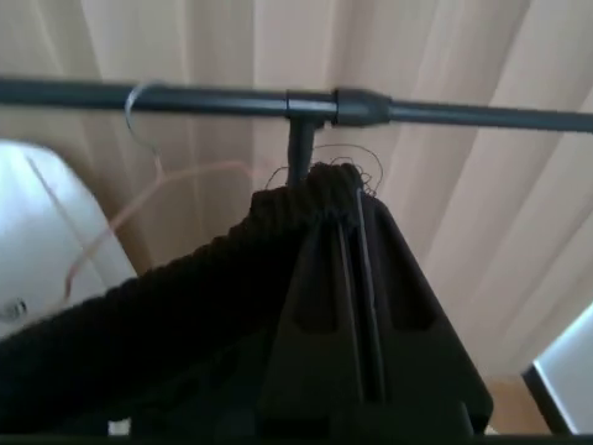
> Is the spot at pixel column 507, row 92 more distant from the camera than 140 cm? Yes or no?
No
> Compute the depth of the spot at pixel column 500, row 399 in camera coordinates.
136.1 cm
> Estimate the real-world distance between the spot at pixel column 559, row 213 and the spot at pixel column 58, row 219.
94.1 cm
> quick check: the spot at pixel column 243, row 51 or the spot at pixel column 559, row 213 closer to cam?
The spot at pixel column 243, row 51
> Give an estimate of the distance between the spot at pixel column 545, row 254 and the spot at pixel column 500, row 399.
68.8 cm
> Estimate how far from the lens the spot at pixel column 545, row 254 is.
94.6 cm
